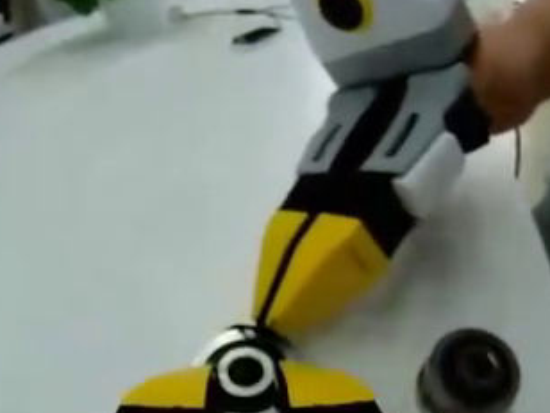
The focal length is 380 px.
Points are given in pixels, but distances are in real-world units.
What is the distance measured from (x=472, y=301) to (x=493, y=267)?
32 millimetres

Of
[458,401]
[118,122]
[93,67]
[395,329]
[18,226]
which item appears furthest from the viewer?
[93,67]

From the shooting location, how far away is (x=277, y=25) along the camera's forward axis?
668mm

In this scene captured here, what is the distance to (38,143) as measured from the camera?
0.30 metres

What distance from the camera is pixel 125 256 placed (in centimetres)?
19.2

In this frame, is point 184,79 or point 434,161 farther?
point 184,79

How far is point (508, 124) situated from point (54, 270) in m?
0.27

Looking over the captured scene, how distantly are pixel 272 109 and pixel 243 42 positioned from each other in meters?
0.25

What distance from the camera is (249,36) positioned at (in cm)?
54.5

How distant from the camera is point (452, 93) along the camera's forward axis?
137mm

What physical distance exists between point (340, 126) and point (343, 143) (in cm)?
1.6

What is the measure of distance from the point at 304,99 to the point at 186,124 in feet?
0.39

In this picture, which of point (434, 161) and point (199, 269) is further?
point (199, 269)

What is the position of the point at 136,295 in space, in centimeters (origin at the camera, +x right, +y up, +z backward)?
(-6.6, -4.4, -17.1)

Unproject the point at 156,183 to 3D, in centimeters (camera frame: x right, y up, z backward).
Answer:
(-8.0, 1.5, -24.7)

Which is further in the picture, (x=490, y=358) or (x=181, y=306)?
(x=181, y=306)

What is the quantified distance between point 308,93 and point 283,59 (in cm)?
13.0

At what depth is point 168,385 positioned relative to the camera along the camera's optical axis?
93mm

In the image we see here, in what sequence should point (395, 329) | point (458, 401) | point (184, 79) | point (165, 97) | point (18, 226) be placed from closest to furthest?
1. point (458, 401)
2. point (395, 329)
3. point (18, 226)
4. point (165, 97)
5. point (184, 79)

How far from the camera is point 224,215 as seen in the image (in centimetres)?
22.1

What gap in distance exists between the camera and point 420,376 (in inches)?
5.27

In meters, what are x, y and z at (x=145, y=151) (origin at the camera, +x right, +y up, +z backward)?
(-0.101, 0.043, -0.282)

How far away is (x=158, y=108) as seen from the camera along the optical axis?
35.2cm
